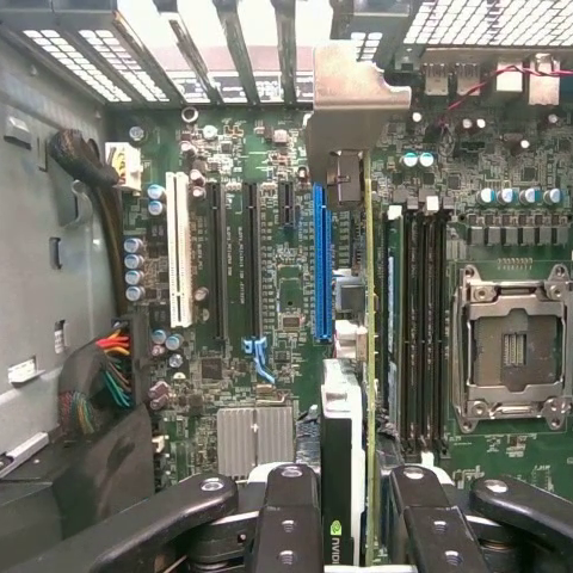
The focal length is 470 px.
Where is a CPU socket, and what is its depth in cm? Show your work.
Position in the image: (515, 325)
Edge pixels: (513, 281), (513, 418)
Span in the image = 418 - 281 = 137 px
Actual span: about 8.4 cm
Distance from the camera = focal length * actual span / span in the image = 470 * 8.4 / 137 = 28.8 cm
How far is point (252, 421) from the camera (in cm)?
27.9
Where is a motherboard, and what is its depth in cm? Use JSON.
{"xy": [496, 193], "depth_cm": 27.7}
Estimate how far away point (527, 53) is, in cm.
24.1
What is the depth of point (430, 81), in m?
0.256
